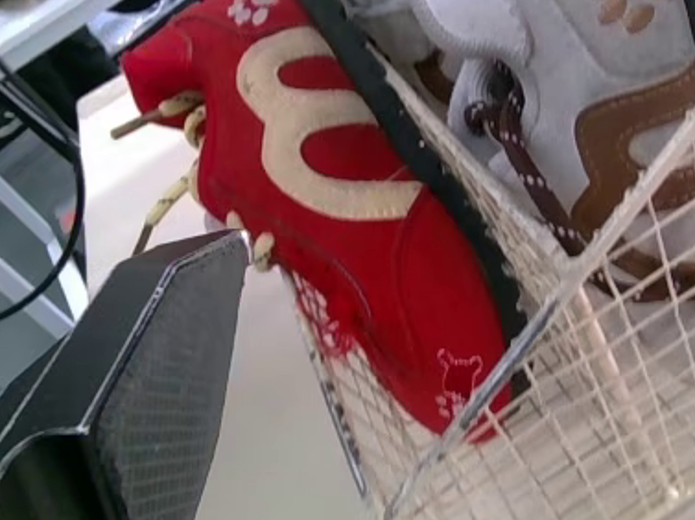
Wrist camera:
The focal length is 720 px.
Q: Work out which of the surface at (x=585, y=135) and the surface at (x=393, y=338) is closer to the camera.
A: surface at (x=585, y=135)
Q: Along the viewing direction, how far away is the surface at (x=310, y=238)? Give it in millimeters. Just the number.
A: 211
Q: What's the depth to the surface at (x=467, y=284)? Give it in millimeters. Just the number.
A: 203
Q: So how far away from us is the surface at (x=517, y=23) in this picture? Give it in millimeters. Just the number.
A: 137
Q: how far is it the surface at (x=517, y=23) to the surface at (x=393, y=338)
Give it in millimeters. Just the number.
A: 104
